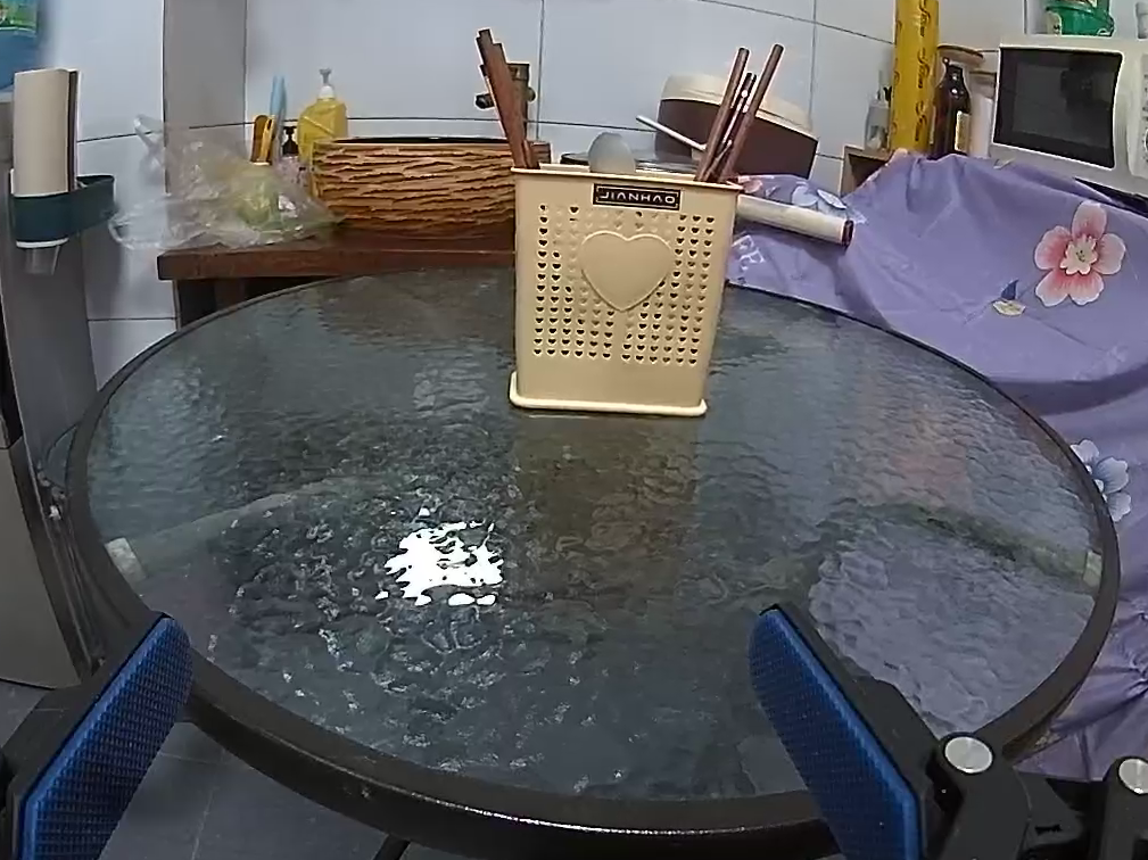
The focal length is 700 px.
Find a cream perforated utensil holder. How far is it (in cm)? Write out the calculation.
Pixel: (622, 259)
Edge pixels: (515, 286), (722, 295)
Size in the image = sqrt((722 - 515)**2 + (295 - 286)**2) = 207 px
Actual size ~ 13.2 cm
Distance from the camera = focal length * actual size / size in the image = 700 * 13.2 / 207 = 44.6 cm
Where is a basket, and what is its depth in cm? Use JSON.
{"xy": [382, 188], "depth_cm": 95.5}
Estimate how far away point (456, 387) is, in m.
0.497
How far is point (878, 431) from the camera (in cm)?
44.6
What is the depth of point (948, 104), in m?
0.973
